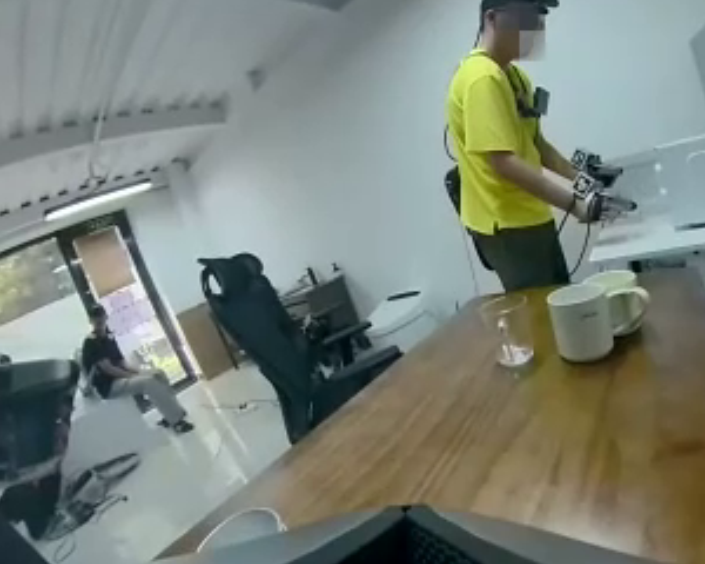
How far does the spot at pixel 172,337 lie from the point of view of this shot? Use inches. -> 188.6 in.
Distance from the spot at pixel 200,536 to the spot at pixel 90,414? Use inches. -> 135.6 in.
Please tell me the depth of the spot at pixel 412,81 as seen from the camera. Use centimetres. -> 225.0 cm.
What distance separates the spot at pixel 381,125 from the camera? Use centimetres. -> 253.1 cm.
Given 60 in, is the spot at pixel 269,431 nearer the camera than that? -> No.
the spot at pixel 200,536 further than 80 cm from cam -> No.
